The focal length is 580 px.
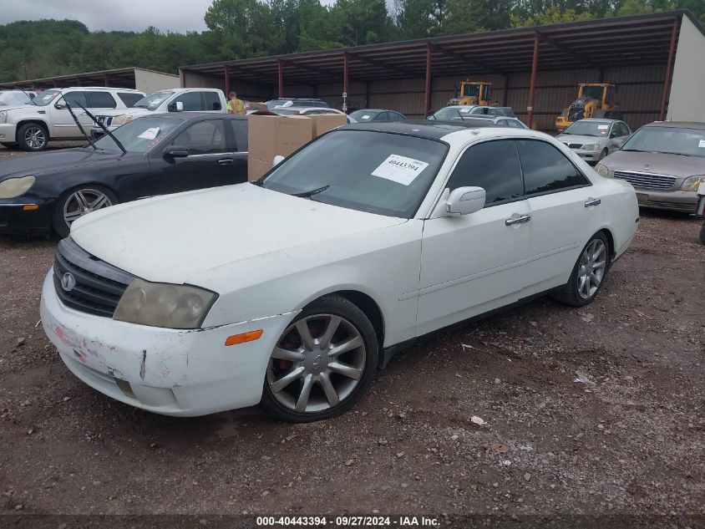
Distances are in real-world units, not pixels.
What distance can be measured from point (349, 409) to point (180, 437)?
2.93ft

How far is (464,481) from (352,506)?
549 millimetres

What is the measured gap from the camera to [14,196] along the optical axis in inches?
233

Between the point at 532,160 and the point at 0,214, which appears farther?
the point at 0,214

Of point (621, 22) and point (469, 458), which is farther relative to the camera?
point (621, 22)

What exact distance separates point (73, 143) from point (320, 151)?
1742 centimetres

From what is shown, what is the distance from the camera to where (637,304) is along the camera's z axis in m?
5.18

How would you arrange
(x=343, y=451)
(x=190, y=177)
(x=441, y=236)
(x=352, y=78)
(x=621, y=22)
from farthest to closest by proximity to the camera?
(x=352, y=78) > (x=621, y=22) > (x=190, y=177) > (x=441, y=236) > (x=343, y=451)

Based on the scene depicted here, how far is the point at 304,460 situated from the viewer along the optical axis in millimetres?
2734

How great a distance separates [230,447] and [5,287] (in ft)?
10.9

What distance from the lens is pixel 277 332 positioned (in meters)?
2.70

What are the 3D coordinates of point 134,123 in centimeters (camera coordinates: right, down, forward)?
(-283, -183, 748)

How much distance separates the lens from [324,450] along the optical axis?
2.82m

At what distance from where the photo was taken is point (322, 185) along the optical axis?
3799 millimetres

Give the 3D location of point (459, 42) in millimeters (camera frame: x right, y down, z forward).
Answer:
(4617, -9630, 24988)

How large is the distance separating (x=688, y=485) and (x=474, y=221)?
1.78 metres

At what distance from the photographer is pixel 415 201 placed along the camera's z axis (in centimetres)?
342

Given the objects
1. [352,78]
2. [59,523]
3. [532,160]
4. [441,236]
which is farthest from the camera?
[352,78]

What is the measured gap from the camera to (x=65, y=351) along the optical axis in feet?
9.36

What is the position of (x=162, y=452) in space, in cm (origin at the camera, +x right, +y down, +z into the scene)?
(-91, 90, 276)

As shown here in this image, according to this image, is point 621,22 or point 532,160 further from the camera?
point 621,22

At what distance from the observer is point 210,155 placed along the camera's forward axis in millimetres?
7163

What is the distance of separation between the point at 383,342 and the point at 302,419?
0.63 metres
